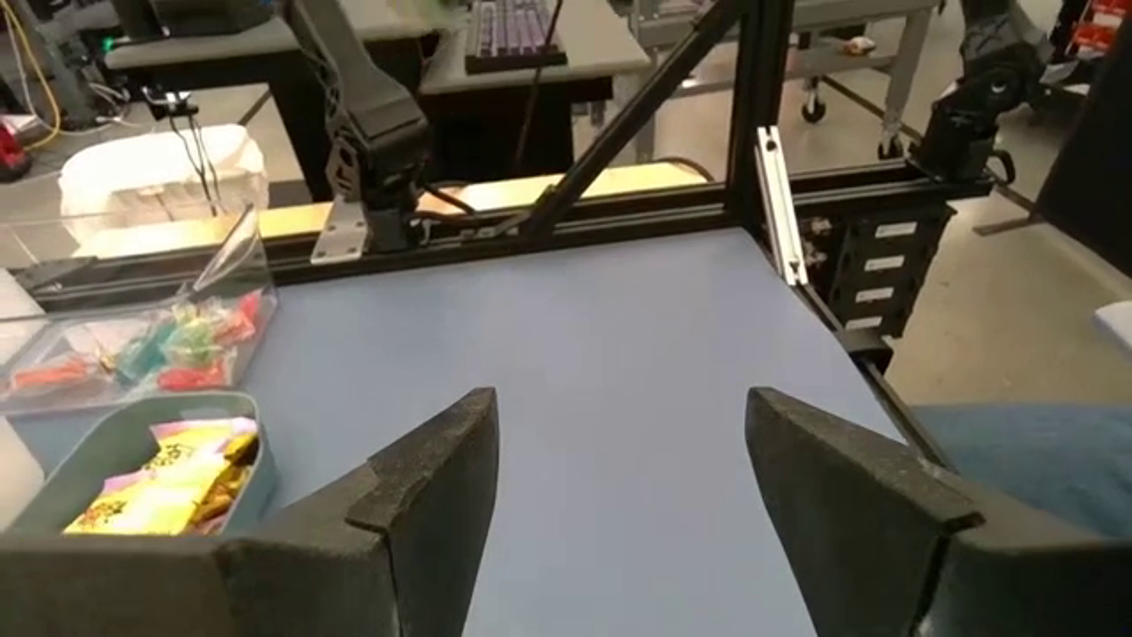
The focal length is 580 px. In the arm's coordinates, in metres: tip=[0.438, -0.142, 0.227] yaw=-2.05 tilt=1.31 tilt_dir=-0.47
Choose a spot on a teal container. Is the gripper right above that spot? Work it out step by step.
Teal container: at (115, 448)
Spot straight below the gripper: below the picture
Gap right in the picture ≈ -0.309 m
Gap up in the picture ≈ 0.171 m
Picture right, in the arm's axes = (cos(yaw), sin(yaw)) = (cos(-2.05), sin(-2.05)) = (-0.461, -0.887)
Picture up, in the arm's axes = (-sin(yaw), cos(yaw)) = (0.887, -0.461)
Move = gap right × picture right + gap up × picture up = -0.309 × (-0.461, -0.887) + 0.171 × (0.887, -0.461) = (0.294, 0.195) m
New position = tip + move = (0.438, -0.142) + (0.294, 0.195) = (0.732, 0.053) m
Distance to move = √(0.294² + 0.195²) = 0.353 m
Lined up (within 0.02 m)? 0.353 ≥ 0.02, so no
